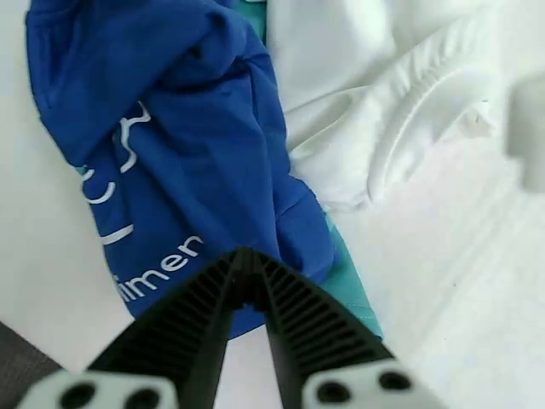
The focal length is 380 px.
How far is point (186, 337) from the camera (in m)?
0.09
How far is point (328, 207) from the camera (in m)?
0.23
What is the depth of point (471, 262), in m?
0.23
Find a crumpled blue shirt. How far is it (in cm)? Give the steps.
Position in the image: (197, 128)
Edges: (82, 173), (279, 106)
Size in pixels = √((279 - 82)² + (173 - 106)²) = 208 px
Actual size ≈ 10.4 cm
Distance from the camera = focal length · actual size / size in pixels = 380 · 10.4 / 208 = 19.0 cm
